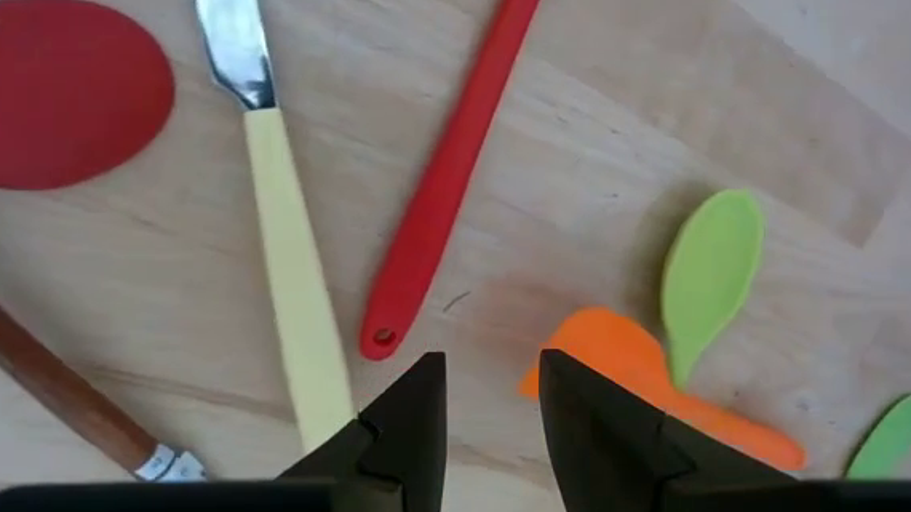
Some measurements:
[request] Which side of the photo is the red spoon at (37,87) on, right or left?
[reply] Left.
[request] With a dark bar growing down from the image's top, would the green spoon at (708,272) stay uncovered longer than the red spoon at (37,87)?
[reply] Yes.
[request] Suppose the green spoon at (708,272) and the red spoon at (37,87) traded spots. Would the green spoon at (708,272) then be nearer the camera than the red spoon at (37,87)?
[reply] Yes.
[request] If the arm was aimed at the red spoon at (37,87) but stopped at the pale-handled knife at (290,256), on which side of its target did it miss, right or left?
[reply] Right.
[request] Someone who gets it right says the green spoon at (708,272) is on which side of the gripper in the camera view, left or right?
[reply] Right.
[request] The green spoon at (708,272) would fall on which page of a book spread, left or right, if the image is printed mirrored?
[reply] Left.
